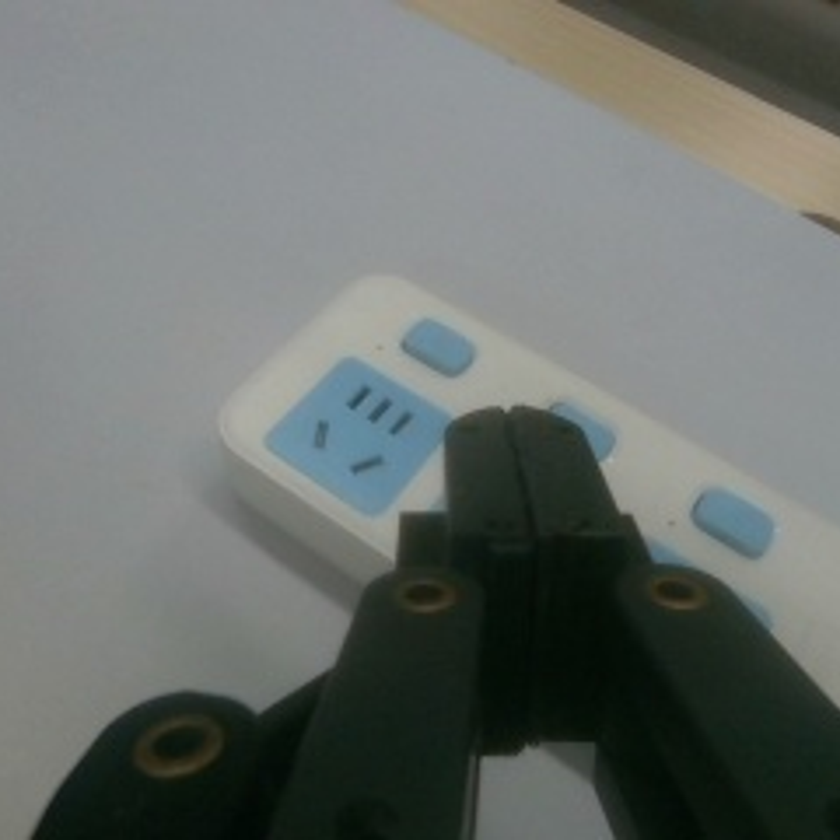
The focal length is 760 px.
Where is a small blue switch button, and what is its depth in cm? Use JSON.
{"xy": [733, 516], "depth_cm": 17.7}
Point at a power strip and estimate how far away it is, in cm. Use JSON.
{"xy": [397, 362], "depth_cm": 19.7}
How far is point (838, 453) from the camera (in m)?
0.23
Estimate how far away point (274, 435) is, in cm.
18.0
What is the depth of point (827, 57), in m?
1.73
